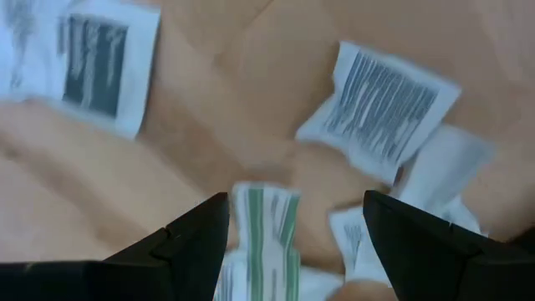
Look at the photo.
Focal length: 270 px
[INFO] remaining end effector advance to the green-striped sachet seen at [266, 226]: 2 cm
[INFO] Wrist-cam up/down from the tool axis toward the green-striped sachet seen at [266, 226]: Down
